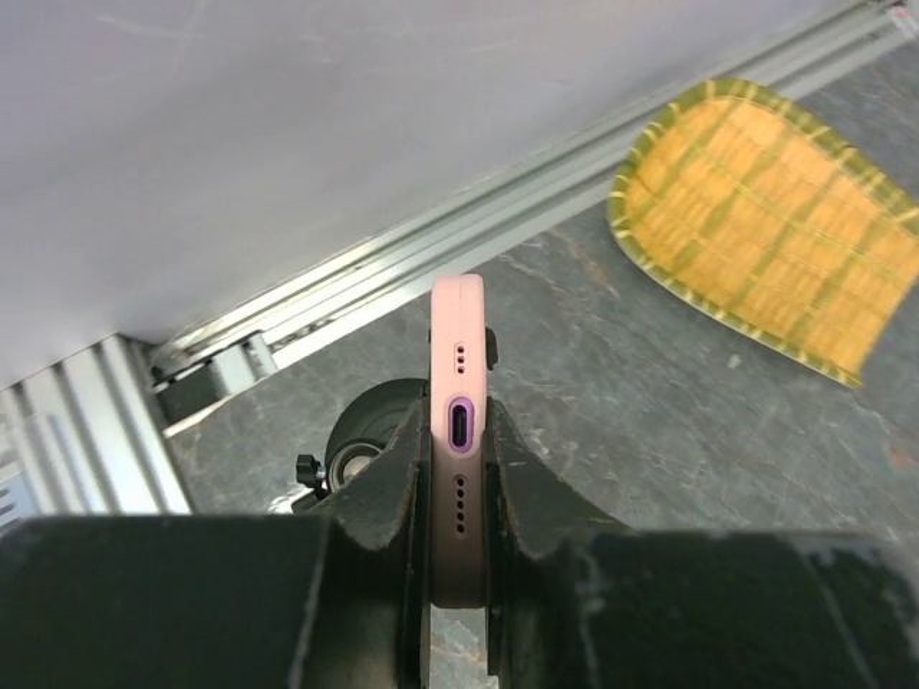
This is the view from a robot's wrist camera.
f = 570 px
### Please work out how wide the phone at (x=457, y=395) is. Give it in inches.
0.4

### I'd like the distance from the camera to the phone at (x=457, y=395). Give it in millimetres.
122

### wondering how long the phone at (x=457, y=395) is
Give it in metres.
0.071

